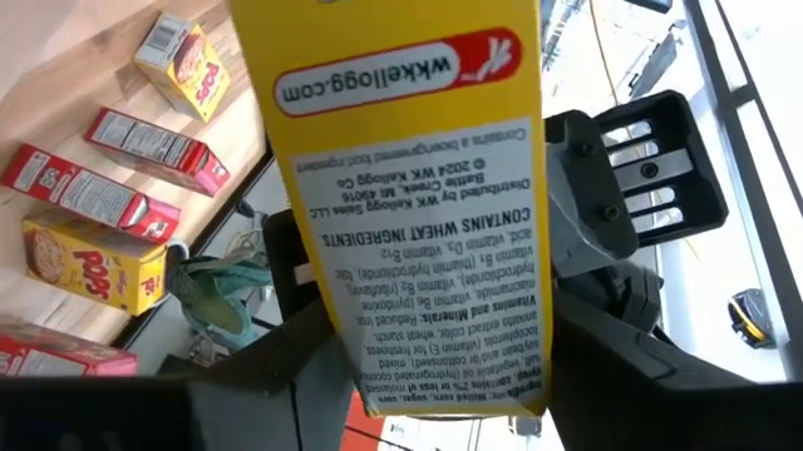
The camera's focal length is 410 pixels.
### What's the remaining forward stroke to the yellow cereal box at 88,258?
264 millimetres.

### Where is the yellow cereal box at 88,258 left-right relative to the gripper fingers, and how far?
326 millimetres left.

